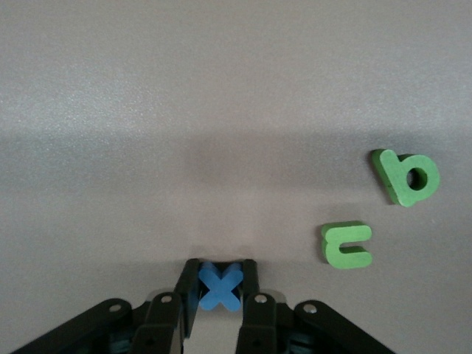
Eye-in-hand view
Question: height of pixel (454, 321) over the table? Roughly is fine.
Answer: 0 cm

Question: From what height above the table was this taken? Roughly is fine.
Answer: 15 cm

